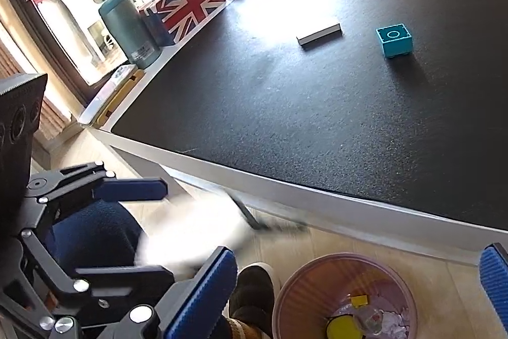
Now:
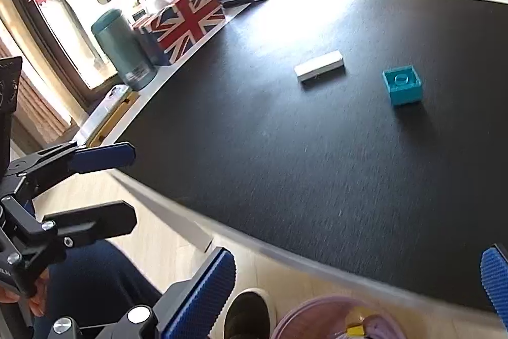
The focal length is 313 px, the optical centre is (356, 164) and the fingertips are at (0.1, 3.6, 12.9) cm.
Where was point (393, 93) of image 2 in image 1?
[386, 45]
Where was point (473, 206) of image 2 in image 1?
[464, 136]
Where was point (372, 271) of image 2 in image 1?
[372, 193]
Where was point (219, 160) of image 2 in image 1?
[225, 117]
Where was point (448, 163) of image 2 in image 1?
[439, 101]
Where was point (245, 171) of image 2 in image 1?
[251, 122]
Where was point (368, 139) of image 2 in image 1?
[365, 85]
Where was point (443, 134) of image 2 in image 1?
[434, 80]
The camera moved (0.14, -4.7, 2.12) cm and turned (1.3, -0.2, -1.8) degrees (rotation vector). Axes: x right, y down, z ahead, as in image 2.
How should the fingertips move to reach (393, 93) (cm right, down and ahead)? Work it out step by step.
Match in image 1: (386, 45)
Lens distortion: too large to triangulate
Depth ≈ 28.3 cm
Right of the camera ≈ 3.5 cm
Down from the camera ≈ -6.5 cm
From the fingertips = (right, down, depth) - fingertips = (3.5, -6.5, 28.3) - (0.1, 3.6, 12.9) = (3.4, -10.1, 15.4) cm
Between the fingers? no
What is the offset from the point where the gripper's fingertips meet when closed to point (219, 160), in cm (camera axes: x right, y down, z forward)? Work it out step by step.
Match in image 1: (225, 117)
Lens distortion: too large to triangulate
Depth ≈ 30.1 cm
Right of the camera ≈ -14.0 cm
Down from the camera ≈ -0.4 cm
From the fingertips = (right, down, depth) - fingertips = (-14.0, -0.4, 30.1) - (0.1, 3.6, 12.9) = (-14.1, -4.0, 17.2) cm
Between the fingers? no
